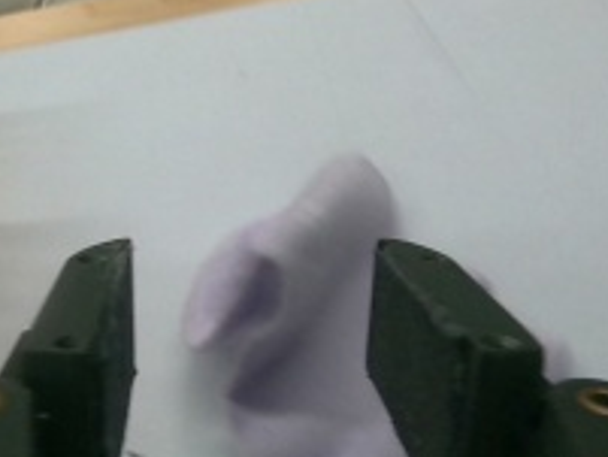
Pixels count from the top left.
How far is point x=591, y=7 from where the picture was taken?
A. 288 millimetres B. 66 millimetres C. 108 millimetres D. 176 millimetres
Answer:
A. 288 millimetres
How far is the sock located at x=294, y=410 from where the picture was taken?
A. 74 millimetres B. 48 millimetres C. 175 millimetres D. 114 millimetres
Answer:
C. 175 millimetres
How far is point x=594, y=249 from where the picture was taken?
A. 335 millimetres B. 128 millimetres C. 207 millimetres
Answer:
C. 207 millimetres
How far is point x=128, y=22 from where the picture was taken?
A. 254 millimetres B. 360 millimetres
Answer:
B. 360 millimetres
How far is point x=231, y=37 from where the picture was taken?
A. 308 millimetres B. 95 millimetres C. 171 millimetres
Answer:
A. 308 millimetres
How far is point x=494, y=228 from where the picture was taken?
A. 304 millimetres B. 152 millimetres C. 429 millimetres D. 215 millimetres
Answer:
D. 215 millimetres
